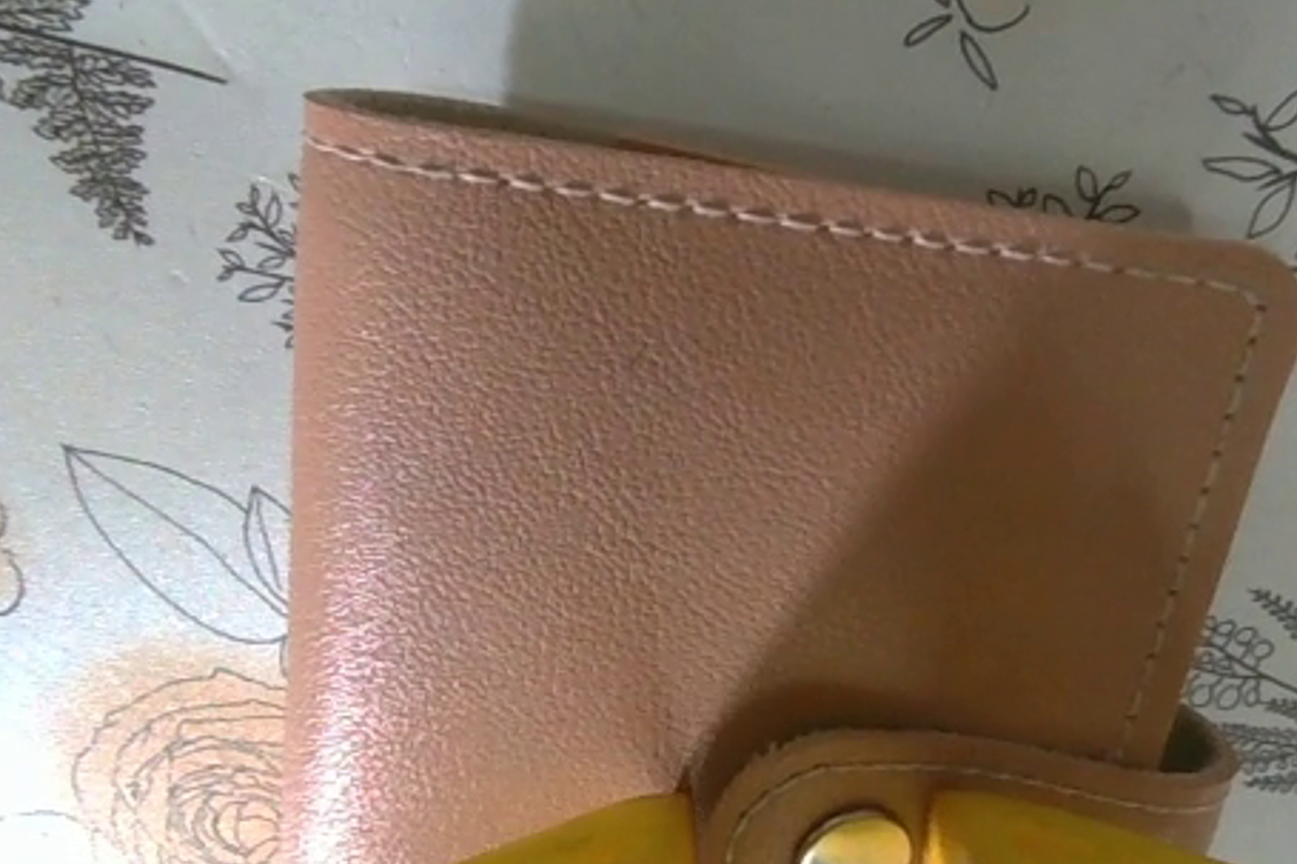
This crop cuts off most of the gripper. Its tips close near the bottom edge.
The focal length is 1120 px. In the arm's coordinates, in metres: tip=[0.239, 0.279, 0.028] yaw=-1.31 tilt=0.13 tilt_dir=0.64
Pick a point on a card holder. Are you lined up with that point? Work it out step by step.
Card holder: at (739, 451)
Spot straight below the gripper: (817, 845)
Gap right in the picture ≈ -0.005 m
Gap up in the picture ≈ 0.036 m
Picture right, in the arm's axes = (cos(yaw), sin(yaw)) = (cos(-1.31), sin(-1.31)) = (0.258, -0.966)
Picture up, in the arm's axes = (-sin(yaw), cos(yaw)) = (0.966, 0.258)
Move = gap right * picture right + gap up * picture up = -0.005 * (0.258, -0.966) + 0.036 * (0.966, 0.258) = (0.033, 0.014) m
Goal = tip + move = (0.239, 0.279) + (0.033, 0.014) = (0.272, 0.293) m
Length of the move = sqrt(0.033^2 + 0.014^2) = 0.036 m
Lined up (within 0.02 m)? 0.036 >= 0.02, so no
